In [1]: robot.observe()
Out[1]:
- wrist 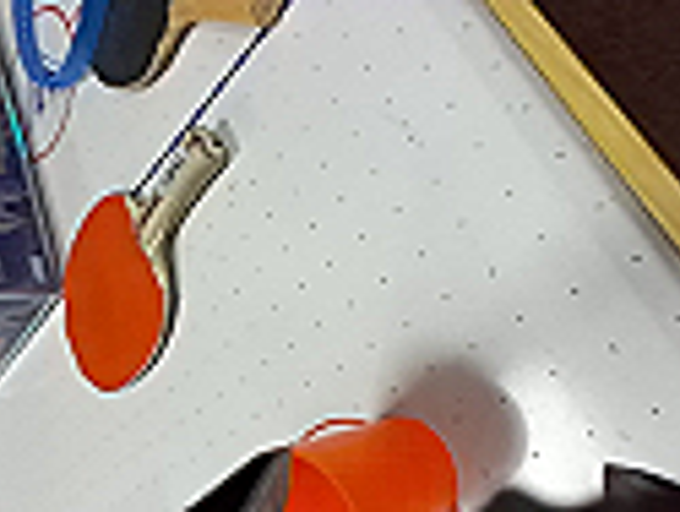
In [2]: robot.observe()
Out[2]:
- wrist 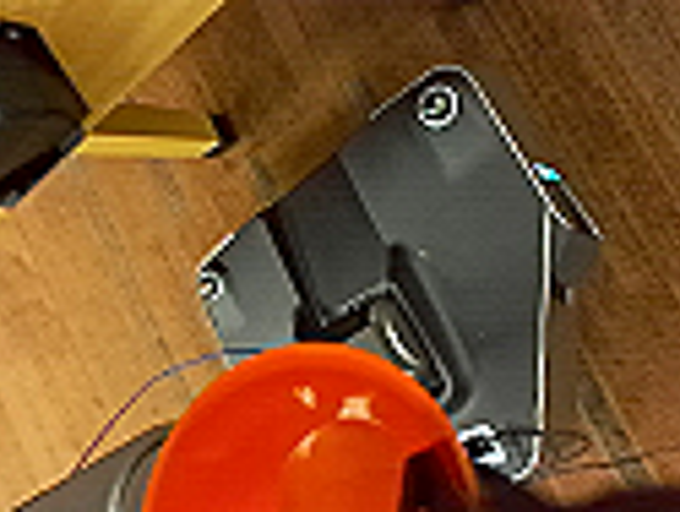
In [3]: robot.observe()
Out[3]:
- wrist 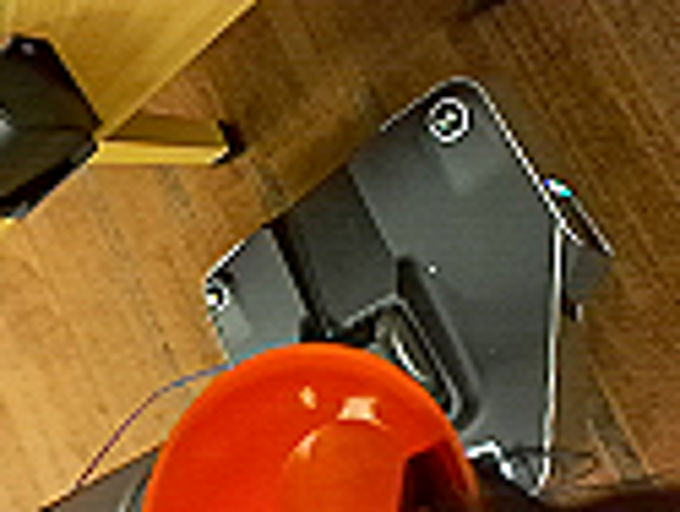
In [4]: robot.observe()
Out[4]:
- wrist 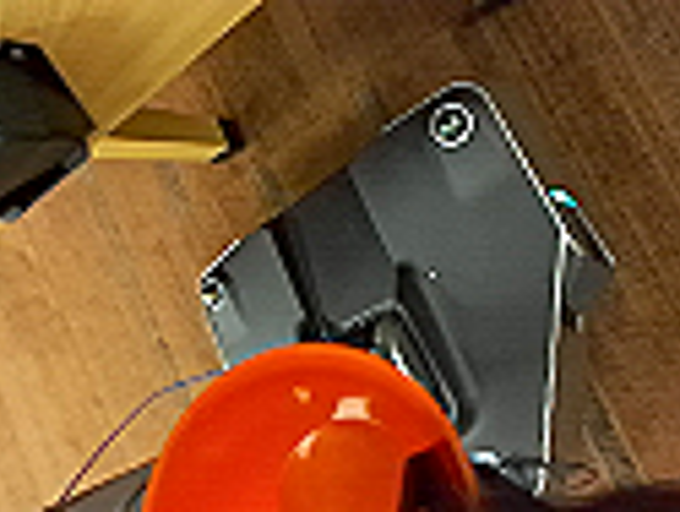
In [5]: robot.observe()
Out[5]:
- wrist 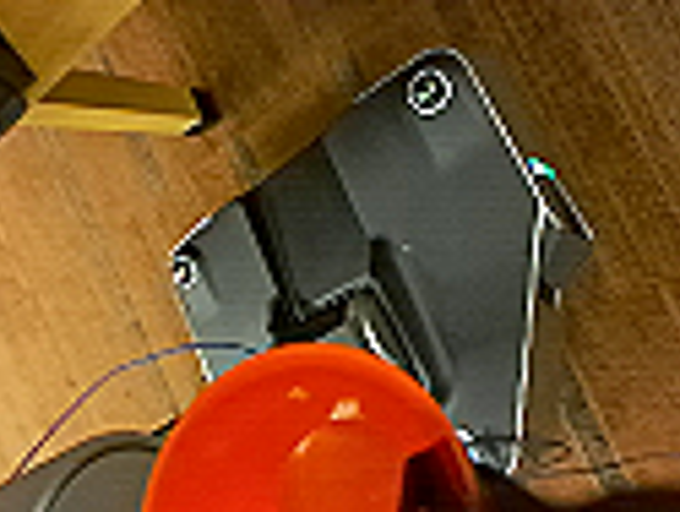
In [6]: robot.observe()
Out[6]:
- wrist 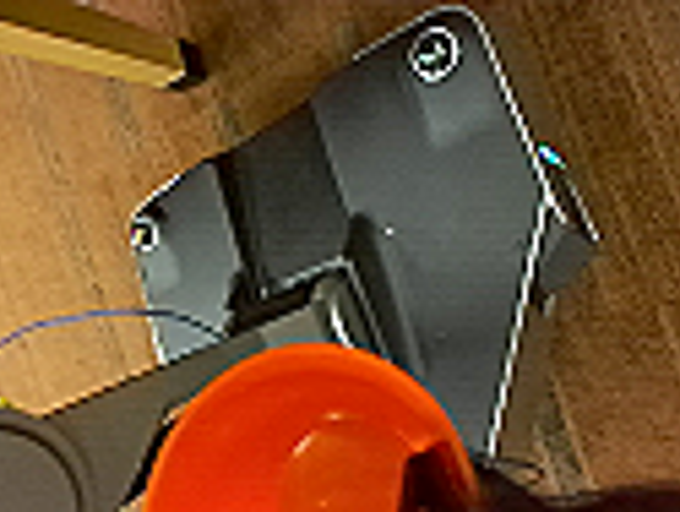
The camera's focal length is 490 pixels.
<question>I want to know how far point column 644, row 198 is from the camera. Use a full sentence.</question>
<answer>The estimated depth of point column 644, row 198 from the camera is 67.4 cm.</answer>
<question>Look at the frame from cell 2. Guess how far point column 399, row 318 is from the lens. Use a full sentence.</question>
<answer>Point column 399, row 318 appears at a camera distance of 64.9 cm.</answer>
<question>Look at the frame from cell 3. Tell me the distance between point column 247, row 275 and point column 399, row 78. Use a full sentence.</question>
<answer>As the crow flies, point column 247, row 275 to point column 399, row 78 is 48.2 cm.</answer>
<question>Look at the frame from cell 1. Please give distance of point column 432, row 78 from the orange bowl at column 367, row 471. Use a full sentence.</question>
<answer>The straight-line distance between point column 432, row 78 and the orange bowl at column 367, row 471 is 17.6 cm.</answer>
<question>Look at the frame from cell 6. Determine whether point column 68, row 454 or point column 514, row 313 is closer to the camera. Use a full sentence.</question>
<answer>In the depth comparison of point column 68, row 454 and point column 514, row 313, the closer one is point column 68, row 454.</answer>
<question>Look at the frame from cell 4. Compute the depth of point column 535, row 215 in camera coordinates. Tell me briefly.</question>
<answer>Point column 535, row 215 sits 58.3 cm from the camera.</answer>
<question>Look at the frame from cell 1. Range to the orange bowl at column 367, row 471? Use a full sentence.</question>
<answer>The orange bowl at column 367, row 471 appears at a camera distance of 18.2 cm.</answer>
